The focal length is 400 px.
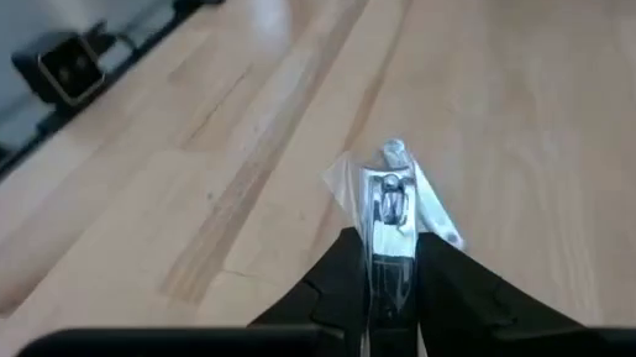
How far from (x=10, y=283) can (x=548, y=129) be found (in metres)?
0.34

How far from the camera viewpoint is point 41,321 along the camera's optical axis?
0.696ft

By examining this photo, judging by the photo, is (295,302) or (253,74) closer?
(295,302)

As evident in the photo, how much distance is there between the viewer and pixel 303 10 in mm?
421

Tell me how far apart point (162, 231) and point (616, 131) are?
0.30 metres

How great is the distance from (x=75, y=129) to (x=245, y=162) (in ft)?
0.49

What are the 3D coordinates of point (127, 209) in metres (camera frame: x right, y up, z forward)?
(-0.118, -0.019, 0.257)

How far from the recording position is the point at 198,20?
17.00 inches

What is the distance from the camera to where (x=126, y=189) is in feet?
0.88

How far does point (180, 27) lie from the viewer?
424 mm

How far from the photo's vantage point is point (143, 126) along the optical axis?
31.4 centimetres

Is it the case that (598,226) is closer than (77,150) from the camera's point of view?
Yes

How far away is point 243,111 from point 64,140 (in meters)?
0.14

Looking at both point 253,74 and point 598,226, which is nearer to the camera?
point 598,226

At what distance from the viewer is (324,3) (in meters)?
0.43

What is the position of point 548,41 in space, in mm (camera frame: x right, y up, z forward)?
(201, 119, 331)

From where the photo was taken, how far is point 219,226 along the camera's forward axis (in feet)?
0.78
